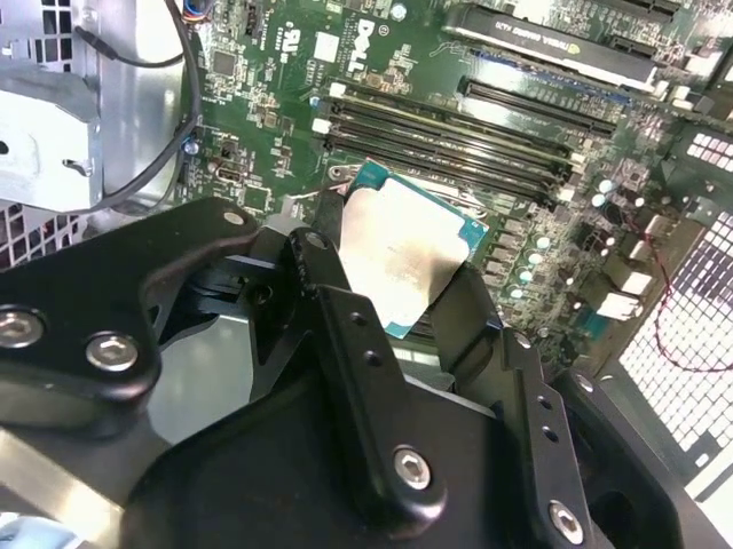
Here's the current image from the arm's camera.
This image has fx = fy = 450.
**Question:** Tell me if the cpu at pixel 403,243 is beyond 4 inches from the camera.
**Answer:** Yep.

**Question:** From where the camera stands, is the spot at 388,256 or the spot at 424,148 closer?
**Answer:** The spot at 388,256 sits closer.

**Question:** How far is the spot at 255,238 from me, looking through this camera?
**Answer:** About 4.2 inches.

**Question:** Now determine: the spot at 140,439 or the spot at 639,503, which is farther from the camera?
**Answer:** The spot at 639,503 is further away.

**Question:** The spot at 455,182 is how far from the camera?
**Answer:** It's about 11.1 inches away.

**Question:** distance from camera to the spot at 487,138?
**Answer:** I'd say 10.6 inches.

**Question:** Give an estimate of the distance between the spot at 639,503 and the cpu at pixel 403,243.
**Answer:** Around 3.5 inches, point to point.

